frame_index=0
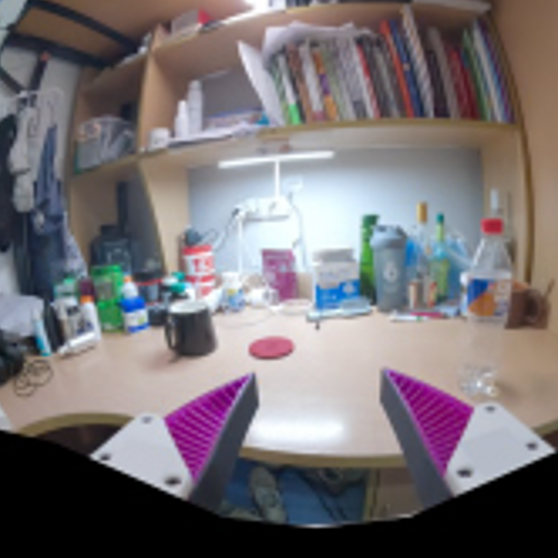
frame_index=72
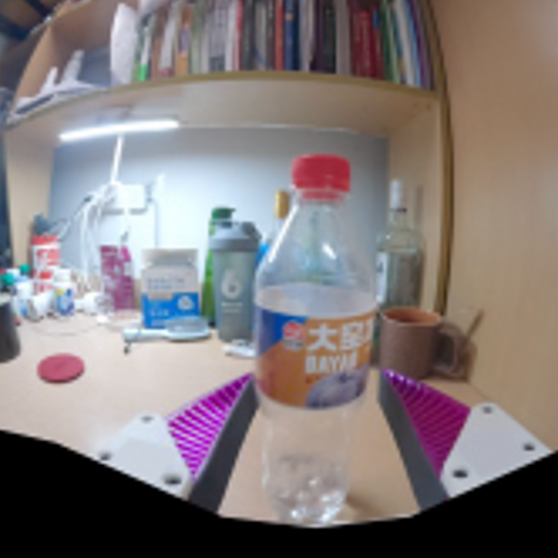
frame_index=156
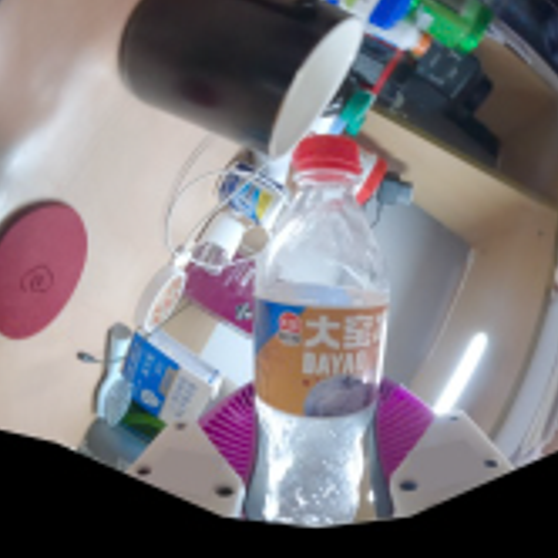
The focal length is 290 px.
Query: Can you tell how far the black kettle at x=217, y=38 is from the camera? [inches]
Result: 3.4 in
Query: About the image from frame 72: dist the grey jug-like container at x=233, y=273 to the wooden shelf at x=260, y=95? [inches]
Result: 13.1 in
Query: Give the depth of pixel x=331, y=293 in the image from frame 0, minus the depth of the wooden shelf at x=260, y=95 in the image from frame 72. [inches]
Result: 13.3 in
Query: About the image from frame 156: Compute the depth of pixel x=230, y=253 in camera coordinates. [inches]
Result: 16.9 in
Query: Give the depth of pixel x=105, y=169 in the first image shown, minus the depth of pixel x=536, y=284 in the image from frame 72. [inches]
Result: 21.2 in
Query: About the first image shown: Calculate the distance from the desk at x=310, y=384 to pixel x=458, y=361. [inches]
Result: 10.6 in
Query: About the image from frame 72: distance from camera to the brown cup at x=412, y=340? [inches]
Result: 15.5 in
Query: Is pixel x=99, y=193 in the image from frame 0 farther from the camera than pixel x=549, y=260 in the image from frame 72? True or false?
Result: true
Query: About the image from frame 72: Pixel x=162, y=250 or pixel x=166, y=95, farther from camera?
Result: pixel x=162, y=250
